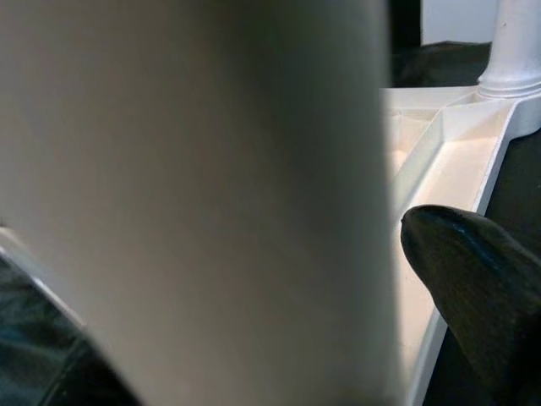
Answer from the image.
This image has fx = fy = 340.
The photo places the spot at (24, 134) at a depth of 105 mm.
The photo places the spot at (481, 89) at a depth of 344 mm.
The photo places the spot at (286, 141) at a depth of 104 mm.
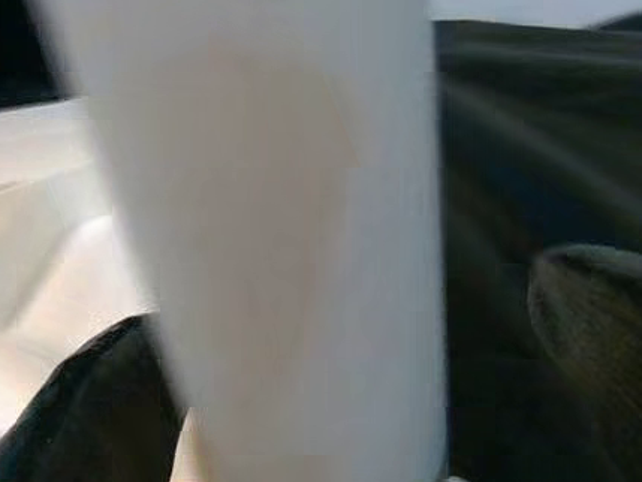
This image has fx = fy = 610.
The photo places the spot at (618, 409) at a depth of 74 mm.
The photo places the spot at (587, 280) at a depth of 84 mm.
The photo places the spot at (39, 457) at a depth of 62 mm.
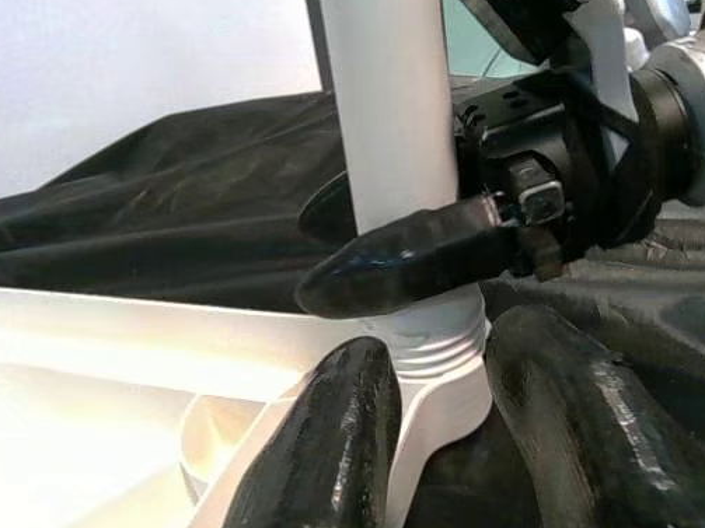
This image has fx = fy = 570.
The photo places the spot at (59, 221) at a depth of 452 mm.
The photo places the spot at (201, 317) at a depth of 252 mm.
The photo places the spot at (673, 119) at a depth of 174 mm.
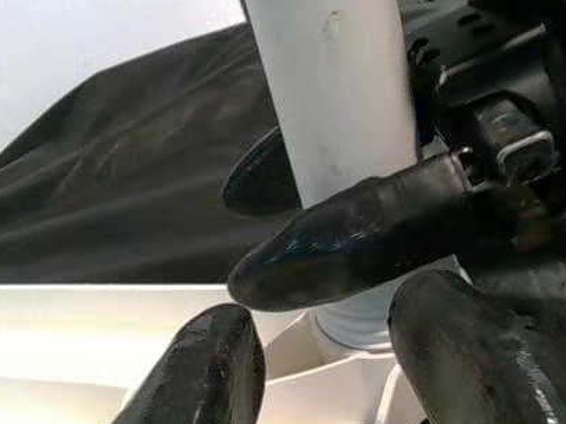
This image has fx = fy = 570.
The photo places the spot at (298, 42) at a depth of 135 mm.
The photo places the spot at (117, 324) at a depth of 238 mm.
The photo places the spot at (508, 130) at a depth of 130 mm.
